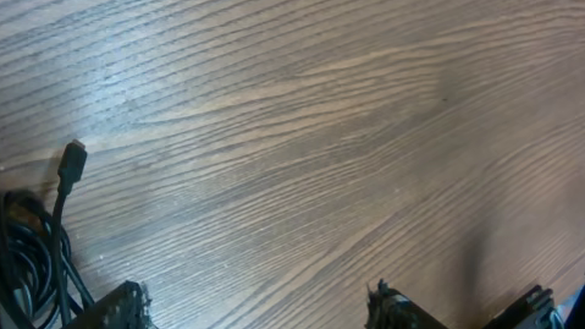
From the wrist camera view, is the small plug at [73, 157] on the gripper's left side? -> yep
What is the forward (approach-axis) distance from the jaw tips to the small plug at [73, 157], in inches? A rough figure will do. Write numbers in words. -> seven inches
